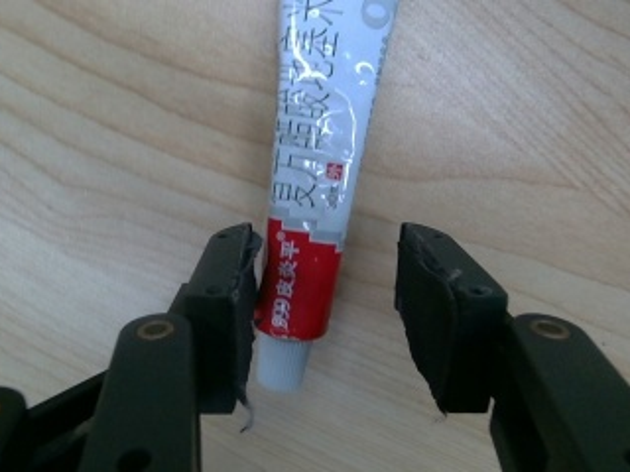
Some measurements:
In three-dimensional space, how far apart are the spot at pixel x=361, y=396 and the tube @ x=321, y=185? 76 mm
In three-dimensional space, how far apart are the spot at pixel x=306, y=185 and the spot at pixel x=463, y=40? 54 mm
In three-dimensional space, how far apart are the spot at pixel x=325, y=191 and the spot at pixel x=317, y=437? 89 mm
